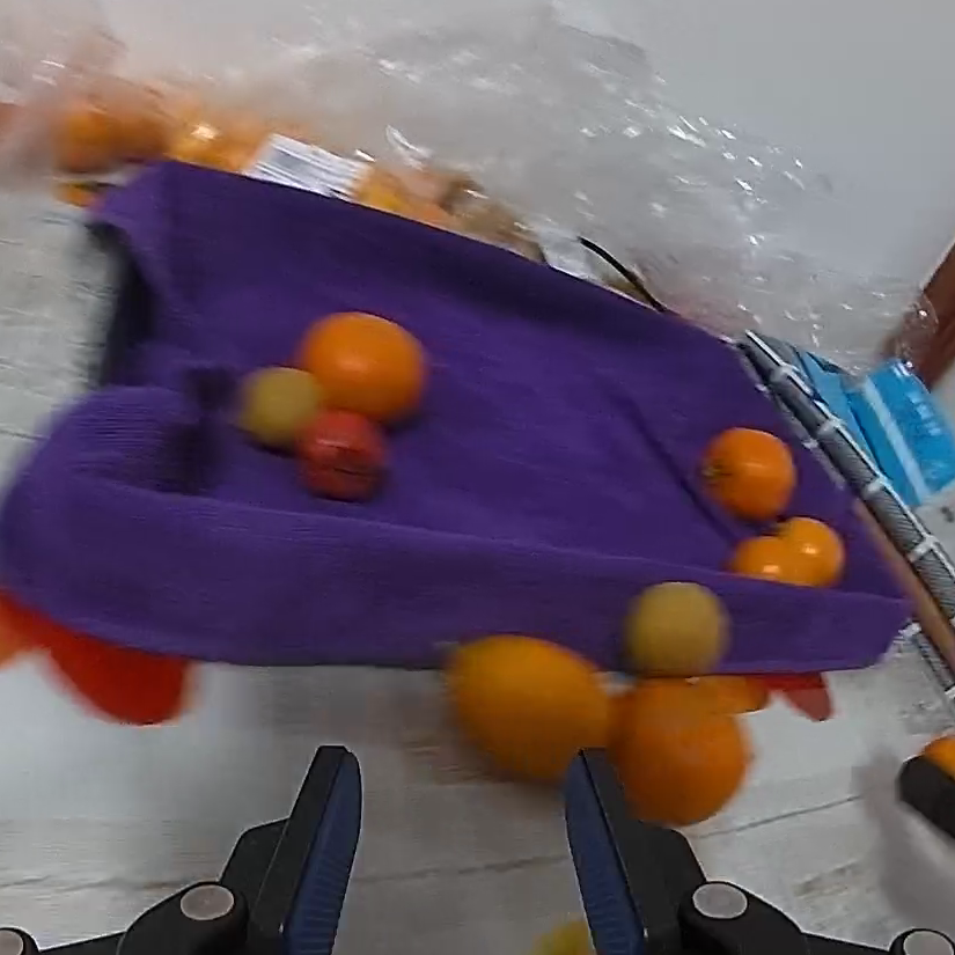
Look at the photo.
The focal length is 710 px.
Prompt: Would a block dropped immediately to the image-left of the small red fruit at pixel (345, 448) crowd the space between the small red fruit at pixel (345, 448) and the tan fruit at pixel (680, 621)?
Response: No.

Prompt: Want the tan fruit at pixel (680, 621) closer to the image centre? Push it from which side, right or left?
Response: Right.

